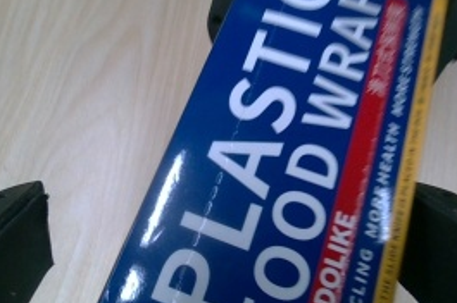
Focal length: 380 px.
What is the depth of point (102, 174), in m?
0.203
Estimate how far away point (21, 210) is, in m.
0.081
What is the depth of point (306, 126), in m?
0.081
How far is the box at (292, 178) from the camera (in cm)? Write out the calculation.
True size ≈ 5.1 cm
Edge pixels: (165, 154), (409, 201)
Size in the image = √((409 - 165)² + (201 - 154)²) = 248 px
Depth = focal length · true size / size in the image = 380 · 5.1 / 248 = 7.8 cm
